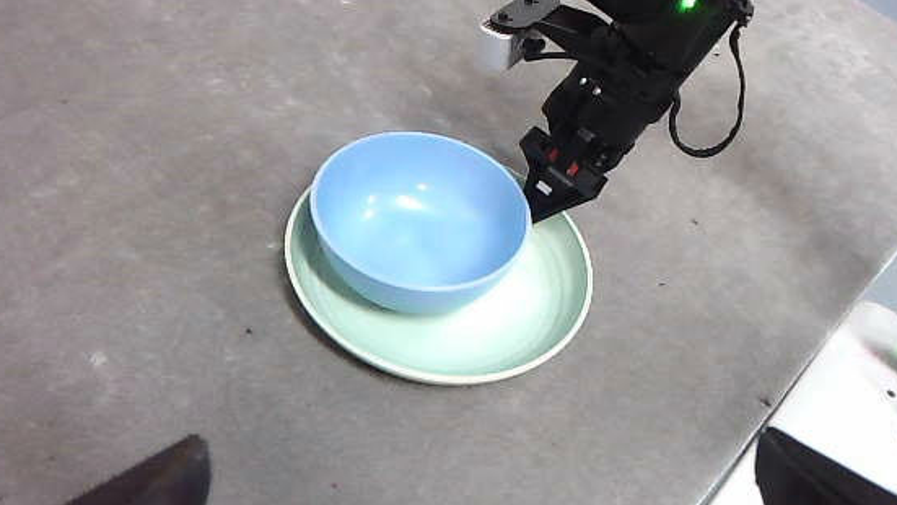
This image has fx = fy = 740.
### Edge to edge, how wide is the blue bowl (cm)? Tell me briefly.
The physical width of the blue bowl comes out to 13.4cm.

